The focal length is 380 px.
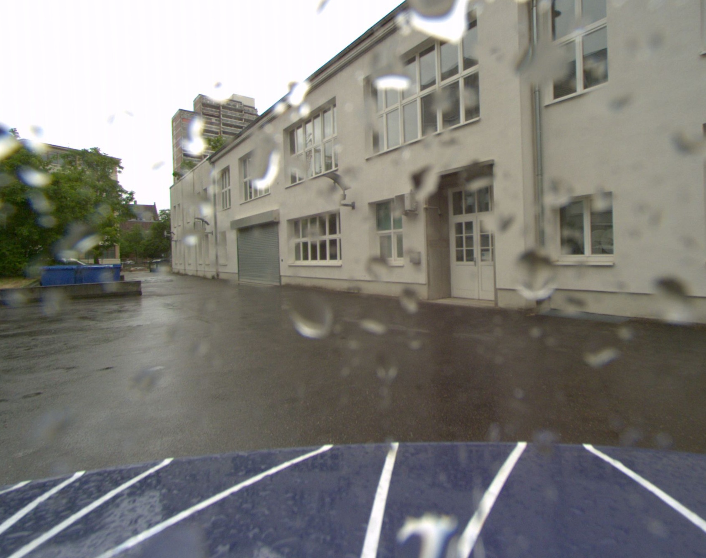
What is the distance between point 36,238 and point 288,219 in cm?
1280

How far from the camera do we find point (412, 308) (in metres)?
10.3

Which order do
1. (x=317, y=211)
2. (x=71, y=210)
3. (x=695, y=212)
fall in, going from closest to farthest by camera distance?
(x=695, y=212)
(x=317, y=211)
(x=71, y=210)

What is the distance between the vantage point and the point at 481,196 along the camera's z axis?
39.5 feet

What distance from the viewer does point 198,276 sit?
32.3 m

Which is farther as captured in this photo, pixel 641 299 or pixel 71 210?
pixel 71 210

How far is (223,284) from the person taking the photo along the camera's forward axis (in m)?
23.2

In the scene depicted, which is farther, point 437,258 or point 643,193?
point 437,258

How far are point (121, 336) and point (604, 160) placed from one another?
11078 millimetres

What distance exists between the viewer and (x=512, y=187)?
804 centimetres

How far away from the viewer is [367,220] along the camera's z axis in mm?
12816

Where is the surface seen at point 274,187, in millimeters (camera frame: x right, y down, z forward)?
(-3777, -4596, 19192)

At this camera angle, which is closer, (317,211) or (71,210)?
(317,211)

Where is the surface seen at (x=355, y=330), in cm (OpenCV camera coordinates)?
(12, 108, 821)

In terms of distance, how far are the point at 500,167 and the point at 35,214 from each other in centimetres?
2235

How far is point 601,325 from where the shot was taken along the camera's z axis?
23.3 feet

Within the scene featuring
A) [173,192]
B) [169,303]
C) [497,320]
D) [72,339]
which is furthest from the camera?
[173,192]

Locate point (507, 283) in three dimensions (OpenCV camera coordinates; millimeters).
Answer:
(3614, 112, 8397)

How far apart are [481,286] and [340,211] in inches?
248

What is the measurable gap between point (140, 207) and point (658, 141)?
5511 centimetres

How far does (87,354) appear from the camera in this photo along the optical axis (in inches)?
293

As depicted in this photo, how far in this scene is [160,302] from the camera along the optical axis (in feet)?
47.8

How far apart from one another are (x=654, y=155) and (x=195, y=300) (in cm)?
1459
